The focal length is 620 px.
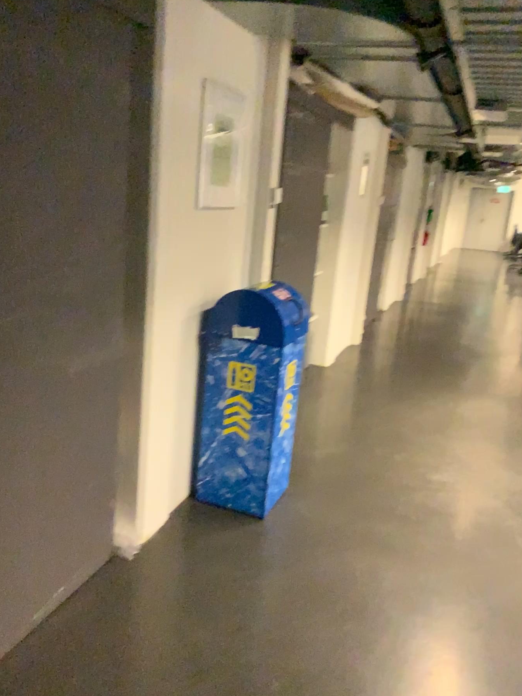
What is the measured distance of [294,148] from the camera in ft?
13.3

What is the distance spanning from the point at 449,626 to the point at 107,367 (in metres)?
1.62

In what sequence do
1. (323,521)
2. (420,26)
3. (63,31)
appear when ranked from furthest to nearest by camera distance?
1. (323,521)
2. (420,26)
3. (63,31)

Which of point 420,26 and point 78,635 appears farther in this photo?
point 420,26

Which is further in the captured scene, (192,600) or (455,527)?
(455,527)

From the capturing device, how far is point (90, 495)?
2386 millimetres

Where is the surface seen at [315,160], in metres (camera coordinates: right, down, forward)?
(0.38, -1.32, 4.36)

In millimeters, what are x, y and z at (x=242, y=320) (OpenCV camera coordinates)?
(-84, -122, 2768)

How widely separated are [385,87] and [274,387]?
1875 mm

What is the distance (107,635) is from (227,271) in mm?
1759

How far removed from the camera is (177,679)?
1.98 m

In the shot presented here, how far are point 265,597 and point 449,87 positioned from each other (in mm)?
2655

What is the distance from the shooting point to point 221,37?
2670mm

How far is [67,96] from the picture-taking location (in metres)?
1.83

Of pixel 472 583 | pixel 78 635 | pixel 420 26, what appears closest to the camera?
pixel 78 635

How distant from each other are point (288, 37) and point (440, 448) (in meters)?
2.62

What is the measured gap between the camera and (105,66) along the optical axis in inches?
78.1

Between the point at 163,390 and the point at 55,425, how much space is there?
72 cm

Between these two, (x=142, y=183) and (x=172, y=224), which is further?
(x=172, y=224)

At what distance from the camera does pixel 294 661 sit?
6.89 ft

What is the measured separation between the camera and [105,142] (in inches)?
81.8

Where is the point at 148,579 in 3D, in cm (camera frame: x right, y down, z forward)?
(-44, 91, 244)

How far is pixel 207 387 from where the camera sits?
2.89 metres
